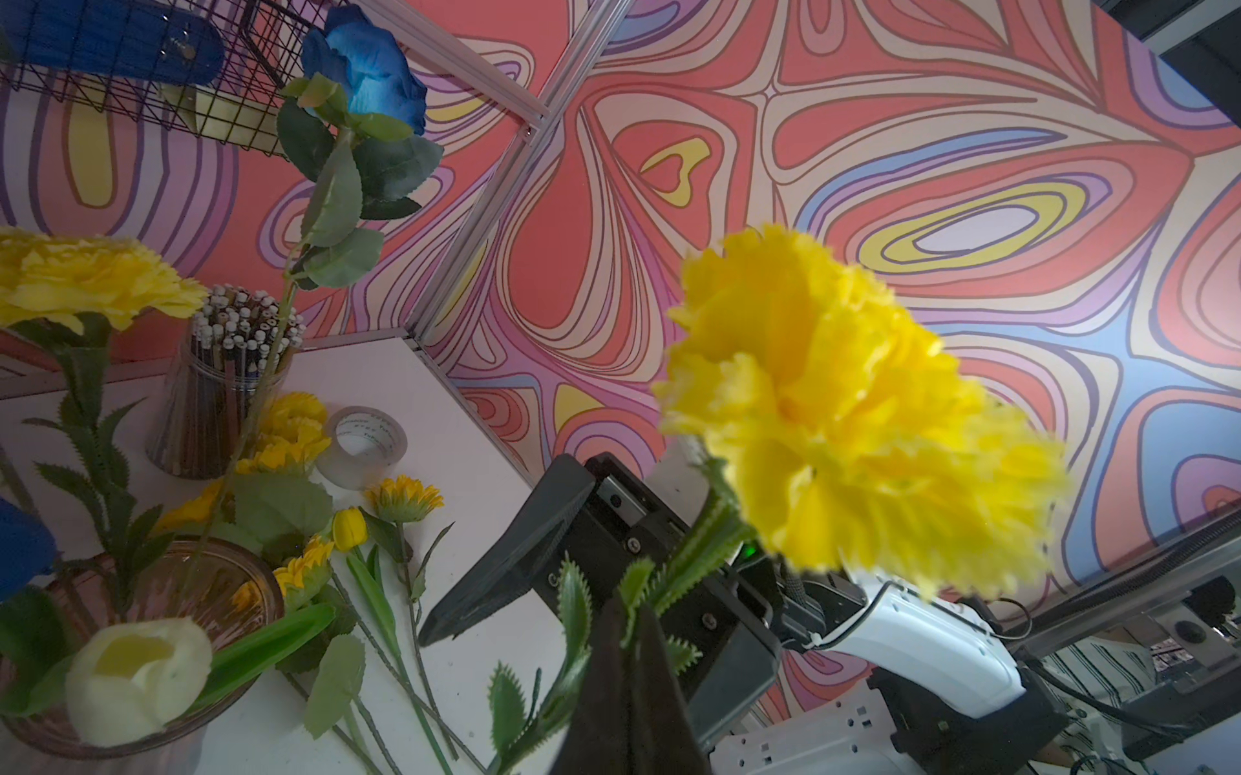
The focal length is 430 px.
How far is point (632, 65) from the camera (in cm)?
66.0
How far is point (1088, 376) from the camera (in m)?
0.539
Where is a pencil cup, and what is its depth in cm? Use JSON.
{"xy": [222, 376], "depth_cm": 39.8}
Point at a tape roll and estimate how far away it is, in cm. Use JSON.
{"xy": [366, 442], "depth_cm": 61.0}
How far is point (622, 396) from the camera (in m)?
0.760
